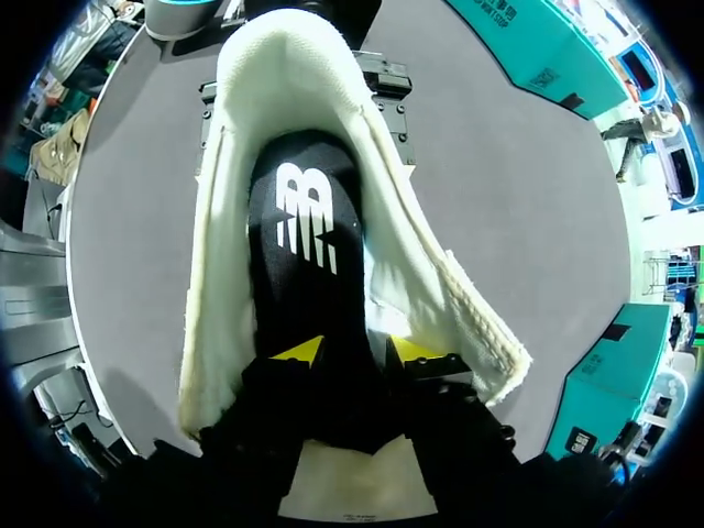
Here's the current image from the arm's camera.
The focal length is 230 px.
What's the depth of the spot at [494, 177] in this frame? I need it in centimetres. 17.9 centimetres
Guess how far the spot at [517, 408] is from the lens. I need it in centimetres. 17.0 centimetres
I'd like the distance from the camera to the spot at [196, 105]. I need it in centimetres. 14.9 centimetres
Measured from the camera, is the spot at [345, 83] farther than the spot at [177, 245]? Return a boolean. false
How far does the spot at [534, 184] lie from the point of view of this shot? I need it in centimetres. 18.6 centimetres
